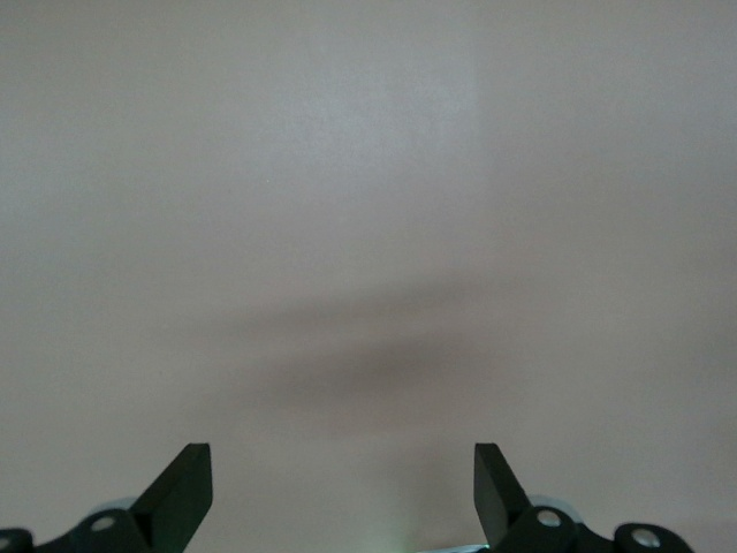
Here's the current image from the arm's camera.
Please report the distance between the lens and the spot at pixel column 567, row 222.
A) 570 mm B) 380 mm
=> A) 570 mm
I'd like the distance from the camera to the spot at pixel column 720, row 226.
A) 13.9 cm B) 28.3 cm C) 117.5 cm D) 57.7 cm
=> D) 57.7 cm
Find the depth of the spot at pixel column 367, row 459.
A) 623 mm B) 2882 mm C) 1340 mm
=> A) 623 mm
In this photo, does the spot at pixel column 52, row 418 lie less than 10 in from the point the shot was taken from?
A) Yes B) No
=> B) No
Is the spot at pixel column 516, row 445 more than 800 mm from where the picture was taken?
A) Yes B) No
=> B) No
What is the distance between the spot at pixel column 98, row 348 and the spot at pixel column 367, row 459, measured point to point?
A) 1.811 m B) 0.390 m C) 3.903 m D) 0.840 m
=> B) 0.390 m
